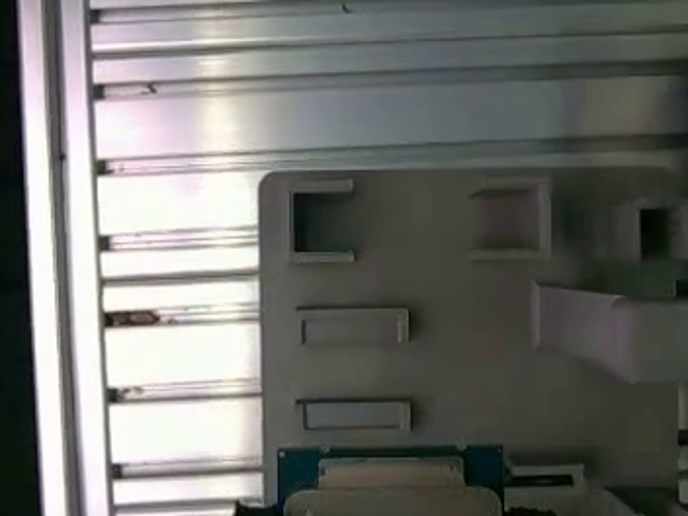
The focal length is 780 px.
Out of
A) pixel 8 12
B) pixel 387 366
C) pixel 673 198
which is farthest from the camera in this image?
pixel 8 12

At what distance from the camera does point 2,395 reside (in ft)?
3.996

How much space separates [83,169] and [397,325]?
0.602 ft

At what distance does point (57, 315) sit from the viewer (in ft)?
1.327

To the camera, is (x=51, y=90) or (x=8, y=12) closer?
(x=51, y=90)

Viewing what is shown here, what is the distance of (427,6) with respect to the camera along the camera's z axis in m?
0.412

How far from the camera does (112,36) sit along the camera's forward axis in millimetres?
406

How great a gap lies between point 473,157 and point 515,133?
0.025 meters

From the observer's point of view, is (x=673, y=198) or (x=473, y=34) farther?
(x=473, y=34)

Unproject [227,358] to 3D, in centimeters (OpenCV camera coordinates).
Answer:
(-6.1, 5.3, 40.9)

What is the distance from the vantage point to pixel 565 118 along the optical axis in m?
0.412

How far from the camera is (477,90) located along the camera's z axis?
411mm

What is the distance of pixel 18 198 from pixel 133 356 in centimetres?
91.2

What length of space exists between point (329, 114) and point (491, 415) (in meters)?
0.180

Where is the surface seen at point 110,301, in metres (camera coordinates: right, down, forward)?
(-0.123, 0.023, 0.408)

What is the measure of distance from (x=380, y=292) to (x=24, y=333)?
972 millimetres

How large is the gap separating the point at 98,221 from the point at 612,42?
291mm

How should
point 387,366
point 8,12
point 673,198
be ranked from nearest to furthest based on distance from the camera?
point 673,198 < point 387,366 < point 8,12

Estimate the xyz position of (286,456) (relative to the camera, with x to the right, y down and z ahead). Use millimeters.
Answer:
(-11, 39, 154)

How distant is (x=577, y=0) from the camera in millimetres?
414

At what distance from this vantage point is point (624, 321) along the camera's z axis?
0.271 meters

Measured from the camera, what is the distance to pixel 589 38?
0.413 m

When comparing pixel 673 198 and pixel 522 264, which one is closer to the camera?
pixel 673 198
